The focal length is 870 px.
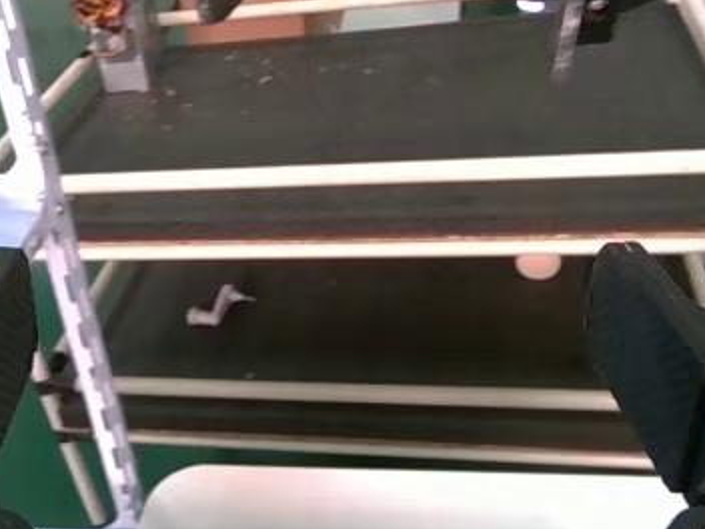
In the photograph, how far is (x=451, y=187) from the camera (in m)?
1.198

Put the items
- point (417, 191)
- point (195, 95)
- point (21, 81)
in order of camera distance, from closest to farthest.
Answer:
point (21, 81), point (417, 191), point (195, 95)

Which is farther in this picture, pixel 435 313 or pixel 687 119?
pixel 435 313

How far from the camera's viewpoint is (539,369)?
1.480 m

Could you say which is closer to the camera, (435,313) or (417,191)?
(417,191)

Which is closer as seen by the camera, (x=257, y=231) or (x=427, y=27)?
(x=257, y=231)

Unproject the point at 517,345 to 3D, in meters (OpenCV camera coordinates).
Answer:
(0.276, 0.136, 1.531)

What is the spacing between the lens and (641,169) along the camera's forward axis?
1.149 meters

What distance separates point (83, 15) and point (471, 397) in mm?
959

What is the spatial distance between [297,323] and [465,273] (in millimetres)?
356

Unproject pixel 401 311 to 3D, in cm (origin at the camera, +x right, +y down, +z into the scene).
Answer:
(8.4, 8.4, 160.4)

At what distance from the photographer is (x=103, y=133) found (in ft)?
4.626

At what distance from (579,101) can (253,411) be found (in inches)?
27.98

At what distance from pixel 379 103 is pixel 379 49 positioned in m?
0.279

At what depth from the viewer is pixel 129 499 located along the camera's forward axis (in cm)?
83.1

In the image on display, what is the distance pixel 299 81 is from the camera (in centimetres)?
155.5

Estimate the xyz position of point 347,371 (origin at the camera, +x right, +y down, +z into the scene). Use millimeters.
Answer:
(-13, 176, 1462)

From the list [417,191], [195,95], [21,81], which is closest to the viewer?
[21,81]

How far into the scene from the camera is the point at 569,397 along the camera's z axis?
1.389 m

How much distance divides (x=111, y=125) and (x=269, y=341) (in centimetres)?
46.0

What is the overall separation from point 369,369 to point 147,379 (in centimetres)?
36.9

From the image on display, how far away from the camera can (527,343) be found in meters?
1.540

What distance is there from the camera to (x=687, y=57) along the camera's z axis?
1466mm
